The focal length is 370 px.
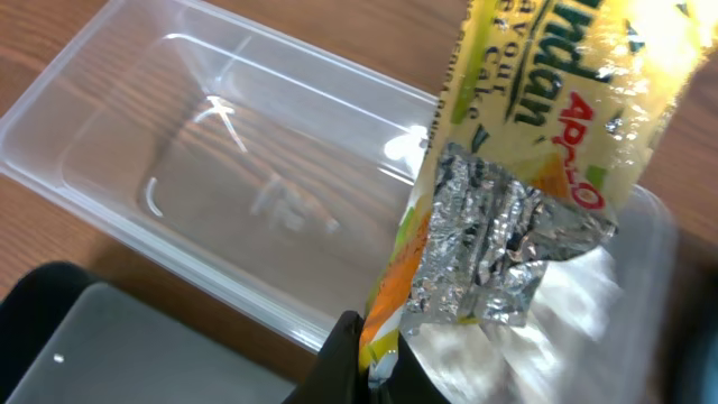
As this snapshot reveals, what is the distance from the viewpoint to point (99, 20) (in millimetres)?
206

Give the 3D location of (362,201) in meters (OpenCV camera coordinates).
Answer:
(0.001, -0.001, 0.268)

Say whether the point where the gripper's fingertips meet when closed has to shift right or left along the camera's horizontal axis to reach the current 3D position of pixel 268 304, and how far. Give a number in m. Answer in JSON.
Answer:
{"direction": "left", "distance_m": 0.062}

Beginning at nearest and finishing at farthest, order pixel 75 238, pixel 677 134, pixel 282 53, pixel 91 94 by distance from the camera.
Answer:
1. pixel 282 53
2. pixel 91 94
3. pixel 75 238
4. pixel 677 134

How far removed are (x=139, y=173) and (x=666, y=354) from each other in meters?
0.39

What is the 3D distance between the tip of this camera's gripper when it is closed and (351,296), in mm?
154

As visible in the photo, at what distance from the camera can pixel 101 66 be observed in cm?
22.3

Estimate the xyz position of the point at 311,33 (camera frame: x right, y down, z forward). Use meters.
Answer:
(-0.044, -0.149, 0.320)

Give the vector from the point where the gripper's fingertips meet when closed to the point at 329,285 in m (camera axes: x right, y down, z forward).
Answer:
(-0.021, 0.023, 0.154)

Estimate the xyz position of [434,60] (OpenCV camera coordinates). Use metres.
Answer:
(0.062, -0.122, 0.310)

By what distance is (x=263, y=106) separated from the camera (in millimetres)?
289

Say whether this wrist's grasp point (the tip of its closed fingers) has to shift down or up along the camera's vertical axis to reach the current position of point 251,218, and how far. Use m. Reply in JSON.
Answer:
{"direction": "up", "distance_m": 0.022}

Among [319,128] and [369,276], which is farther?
[319,128]

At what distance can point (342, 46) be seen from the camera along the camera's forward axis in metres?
0.32

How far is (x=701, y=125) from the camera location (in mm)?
289

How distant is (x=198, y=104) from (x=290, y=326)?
190 mm

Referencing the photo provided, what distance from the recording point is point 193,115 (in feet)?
0.96

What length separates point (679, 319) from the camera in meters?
0.24

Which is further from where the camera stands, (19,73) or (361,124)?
(19,73)

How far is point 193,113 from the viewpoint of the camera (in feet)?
0.96

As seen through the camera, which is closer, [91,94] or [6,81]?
[91,94]

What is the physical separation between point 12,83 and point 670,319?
1.751 ft

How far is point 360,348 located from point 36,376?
0.28 meters

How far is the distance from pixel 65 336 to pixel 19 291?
45mm

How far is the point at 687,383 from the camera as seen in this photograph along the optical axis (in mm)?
226

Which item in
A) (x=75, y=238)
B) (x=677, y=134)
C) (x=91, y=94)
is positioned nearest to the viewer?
(x=91, y=94)

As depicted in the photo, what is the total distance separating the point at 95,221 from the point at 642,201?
339 mm
